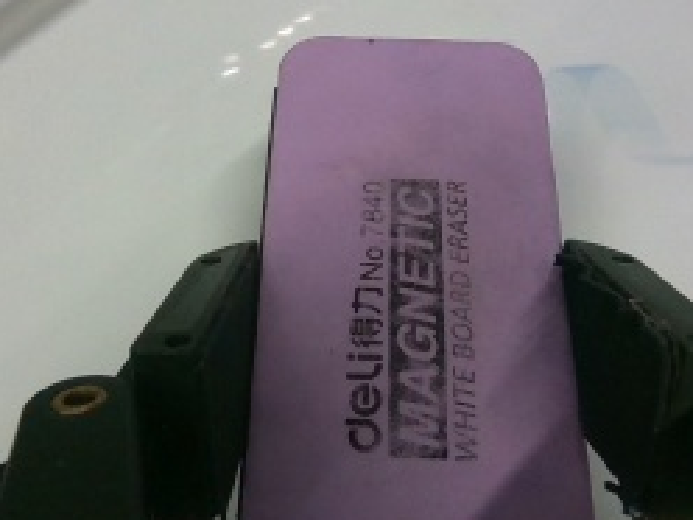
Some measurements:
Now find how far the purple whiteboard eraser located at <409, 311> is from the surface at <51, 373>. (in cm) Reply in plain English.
From the surface at <51, 373> to the purple whiteboard eraser located at <409, 311> it is 9.3 cm.
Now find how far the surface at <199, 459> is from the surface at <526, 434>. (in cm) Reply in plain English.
From the surface at <526, 434> to the surface at <199, 459> it is 4.2 cm.
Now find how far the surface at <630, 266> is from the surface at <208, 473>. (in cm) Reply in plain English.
From the surface at <208, 473> to the surface at <630, 266> it is 6.2 cm.
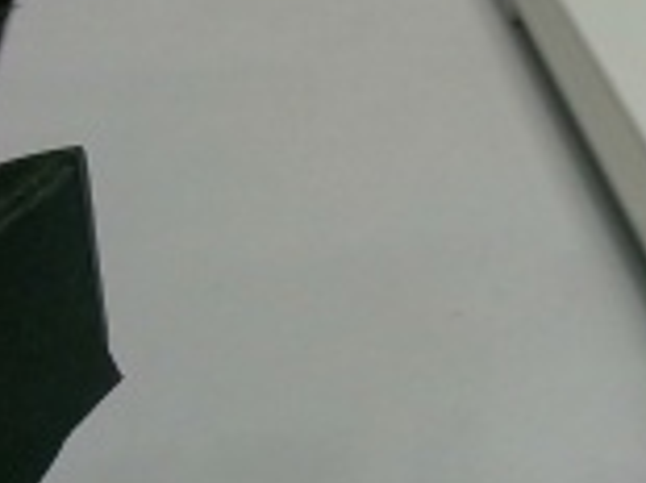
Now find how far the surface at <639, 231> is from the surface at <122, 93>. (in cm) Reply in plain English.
From the surface at <122, 93> to the surface at <639, 231> it is 15.8 cm.
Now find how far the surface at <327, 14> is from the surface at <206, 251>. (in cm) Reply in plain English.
From the surface at <206, 251> to the surface at <327, 14> it is 11.4 cm.
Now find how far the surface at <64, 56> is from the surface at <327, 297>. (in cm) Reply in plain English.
From the surface at <327, 297> to the surface at <64, 56> it is 13.5 cm.
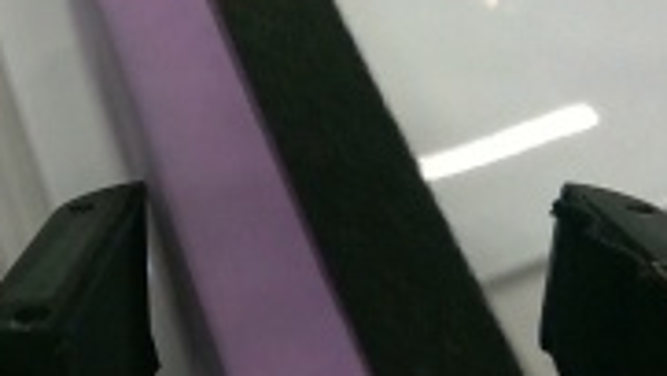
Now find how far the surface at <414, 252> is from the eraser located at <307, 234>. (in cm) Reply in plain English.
From the eraser located at <307, 234> to the surface at <414, 252> it is 1.7 cm.
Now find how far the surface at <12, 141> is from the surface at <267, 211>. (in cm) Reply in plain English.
From the surface at <267, 211> to the surface at <12, 141> it is 8.0 cm.
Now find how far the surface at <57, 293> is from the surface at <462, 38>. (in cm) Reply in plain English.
From the surface at <462, 38> to the surface at <57, 293> it is 11.7 cm.
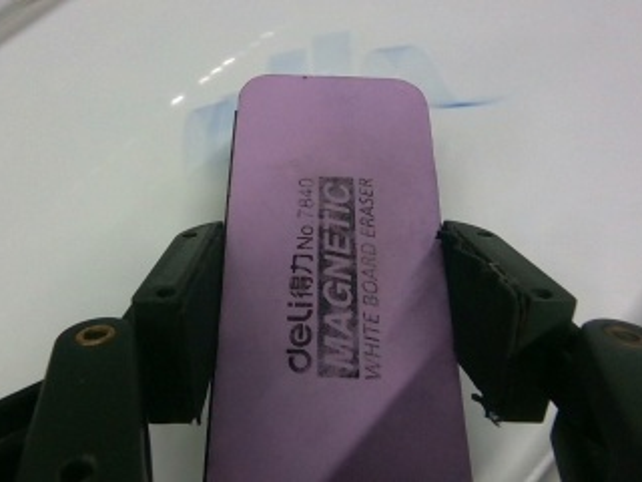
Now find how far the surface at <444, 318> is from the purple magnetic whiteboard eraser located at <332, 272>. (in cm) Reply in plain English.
From the purple magnetic whiteboard eraser located at <332, 272> to the surface at <444, 318> it is 2.3 cm.
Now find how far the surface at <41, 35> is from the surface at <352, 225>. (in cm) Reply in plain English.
From the surface at <352, 225> to the surface at <41, 35> it is 17.0 cm.
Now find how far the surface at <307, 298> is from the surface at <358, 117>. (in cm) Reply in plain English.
From the surface at <358, 117> to the surface at <307, 298> it is 4.5 cm.
